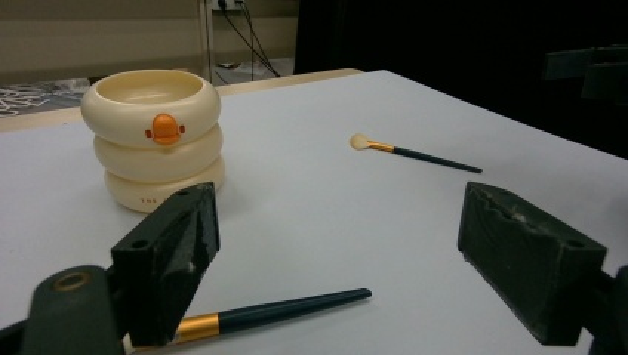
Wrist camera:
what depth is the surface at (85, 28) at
52.8 inches
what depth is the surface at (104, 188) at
11.7 inches
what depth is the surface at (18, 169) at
12.1 inches
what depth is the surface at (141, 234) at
2.7 inches
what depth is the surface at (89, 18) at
52.3 inches
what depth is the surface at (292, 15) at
72.1 inches
